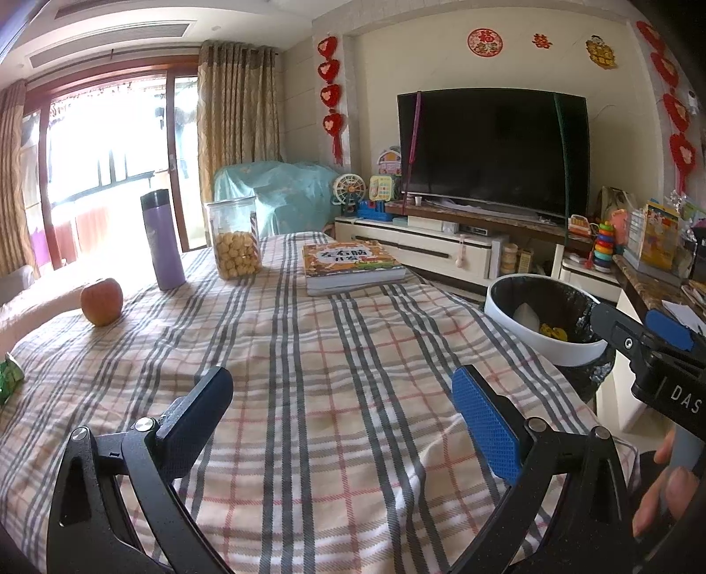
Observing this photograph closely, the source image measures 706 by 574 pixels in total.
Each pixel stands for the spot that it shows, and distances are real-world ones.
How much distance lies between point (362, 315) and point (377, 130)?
79.59 inches

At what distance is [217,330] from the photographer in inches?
12.78

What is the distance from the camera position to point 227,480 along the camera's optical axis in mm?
147

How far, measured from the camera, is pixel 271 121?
240.0 centimetres

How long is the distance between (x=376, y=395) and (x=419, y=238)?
1456mm

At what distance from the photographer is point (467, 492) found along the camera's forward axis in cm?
12.9

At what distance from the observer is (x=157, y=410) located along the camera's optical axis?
0.654 ft

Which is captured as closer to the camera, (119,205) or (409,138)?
(409,138)

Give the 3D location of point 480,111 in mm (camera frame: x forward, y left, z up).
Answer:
(1146, -797, 1013)

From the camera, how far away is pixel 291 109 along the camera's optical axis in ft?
7.86

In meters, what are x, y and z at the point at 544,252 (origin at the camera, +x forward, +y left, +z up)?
(1.242, -1.180, 0.221)

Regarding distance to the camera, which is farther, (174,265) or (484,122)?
(484,122)

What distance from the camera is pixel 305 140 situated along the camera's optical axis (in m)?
2.42

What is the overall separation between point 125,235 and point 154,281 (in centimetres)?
339.2

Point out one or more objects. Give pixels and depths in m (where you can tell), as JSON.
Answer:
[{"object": "apple", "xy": [102, 301]}, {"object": "purple flask", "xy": [161, 241], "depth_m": 0.433}, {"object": "green wrapper", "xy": [8, 380]}, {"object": "checked tablecloth", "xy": [309, 375], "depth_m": 0.247}]

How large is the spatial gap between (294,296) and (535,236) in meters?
1.27

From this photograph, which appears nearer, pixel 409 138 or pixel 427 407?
pixel 427 407

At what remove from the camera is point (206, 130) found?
1.93 metres
